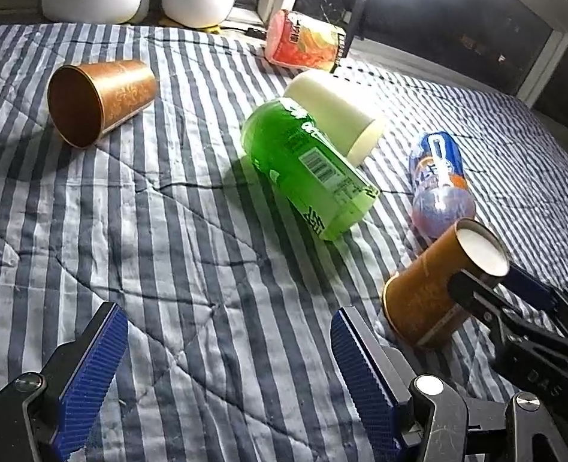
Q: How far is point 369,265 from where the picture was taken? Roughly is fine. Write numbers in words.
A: Thirty-one centimetres.
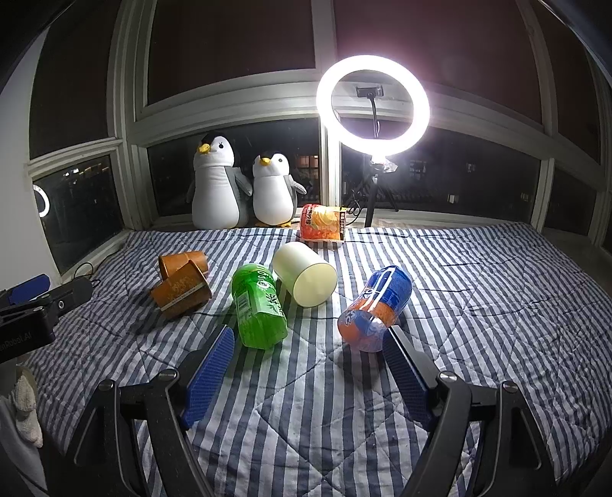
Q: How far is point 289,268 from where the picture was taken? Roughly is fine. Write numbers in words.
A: Thirty-five centimetres.
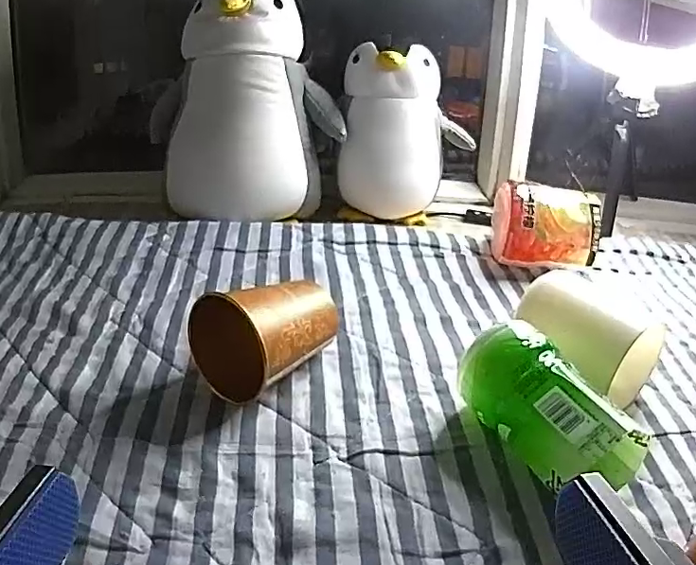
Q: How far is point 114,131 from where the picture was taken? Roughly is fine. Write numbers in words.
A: Seventy-four centimetres.
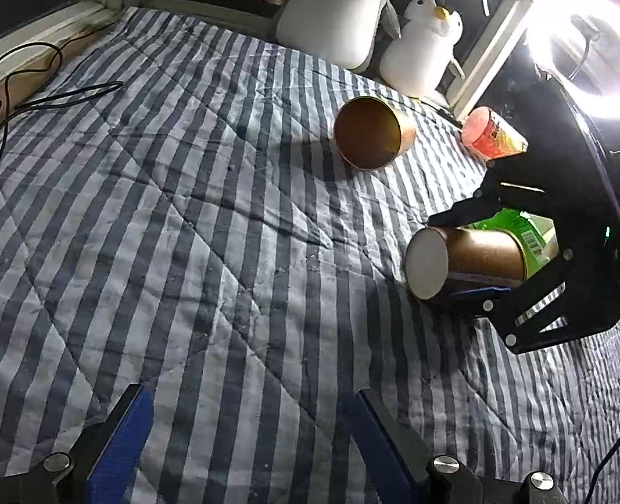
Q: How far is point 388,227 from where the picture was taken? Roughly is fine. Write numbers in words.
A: Thirty-two centimetres.
